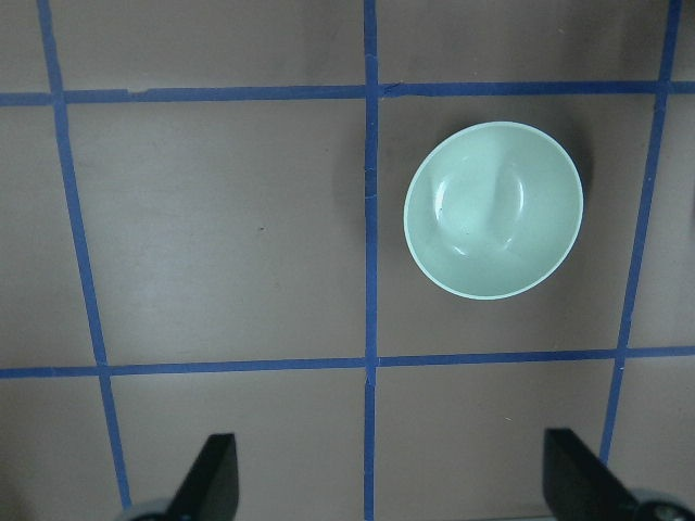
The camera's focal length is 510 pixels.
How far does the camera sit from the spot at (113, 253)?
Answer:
~0.432 m
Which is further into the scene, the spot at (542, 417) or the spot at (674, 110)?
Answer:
The spot at (542, 417)
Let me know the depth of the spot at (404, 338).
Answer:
~0.467 m
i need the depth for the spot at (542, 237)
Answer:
~0.408 m
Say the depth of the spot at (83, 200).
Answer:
~0.417 m
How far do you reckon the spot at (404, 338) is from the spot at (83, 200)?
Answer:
~0.301 m
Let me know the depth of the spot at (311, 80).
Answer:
~0.397 m
